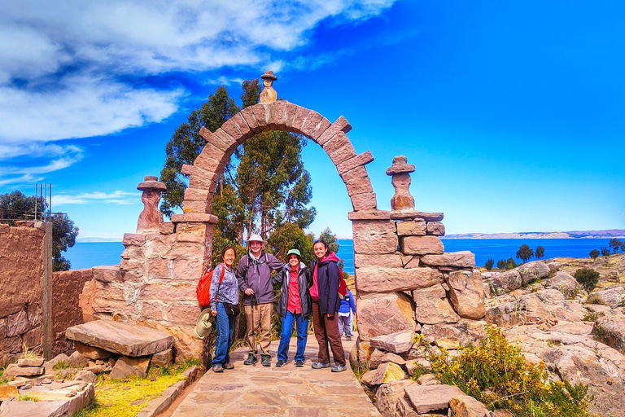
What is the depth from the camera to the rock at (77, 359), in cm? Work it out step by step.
Edge pixels: (68, 360), (88, 360)
Physical size parallel to the image plane ≈ 26.0 cm
Size in pixels = 88 − 68 = 20 px
Focal length ≈ 390 px
Depth = focal length × physical size / size in pixels = 390 × 26.0 / 20 = 507.0 cm
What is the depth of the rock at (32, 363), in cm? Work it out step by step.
Edge pixels: (17, 363), (44, 362)
Physical size parallel to the image plane ≈ 31.1 cm
Size in pixels = √((44 − 17)² + (363 − 362)²) = 27 px
Depth = focal length × physical size / size in pixels = 390 × 31.1 / 27 = 449.2 cm
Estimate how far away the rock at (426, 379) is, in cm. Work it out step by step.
Edge pixels: (416, 381), (437, 378)
Physical size parallel to the image plane ≈ 22.5 cm
Size in pixels = √((437 − 416)² + (381 − 378)²) = 21 px
Depth = focal length × physical size / size in pixels = 390 × 22.5 / 21 = 417.9 cm
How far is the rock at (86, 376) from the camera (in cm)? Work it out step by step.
Edge pixels: (74, 375), (97, 380)
Physical size parallel to the image plane ≈ 28.5 cm
Size in pixels = √((97 − 74)² + (380 − 375)²) = 24 px
Depth = focal length × physical size / size in pixels = 390 × 28.5 / 24 = 463.1 cm
